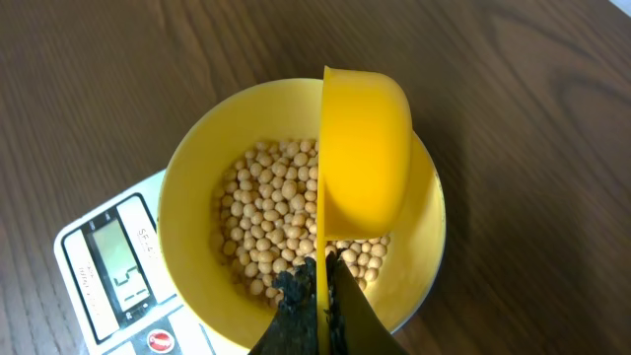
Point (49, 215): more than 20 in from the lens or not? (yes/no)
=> No
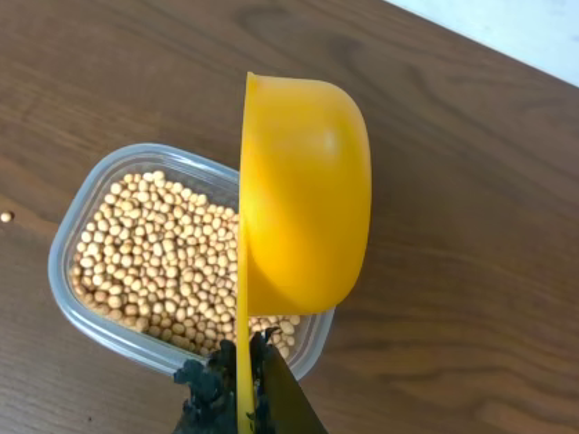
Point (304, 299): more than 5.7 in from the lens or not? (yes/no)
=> No
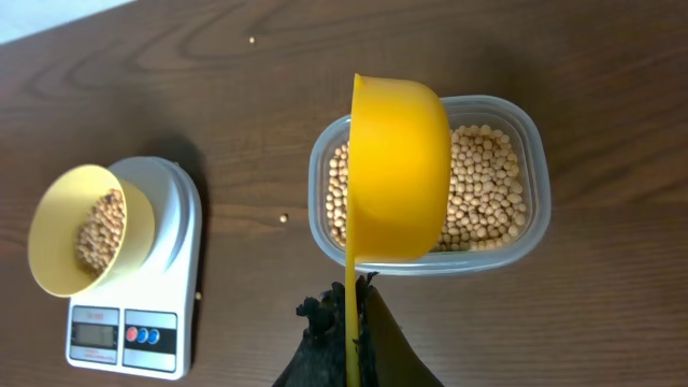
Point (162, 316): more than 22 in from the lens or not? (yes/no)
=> No
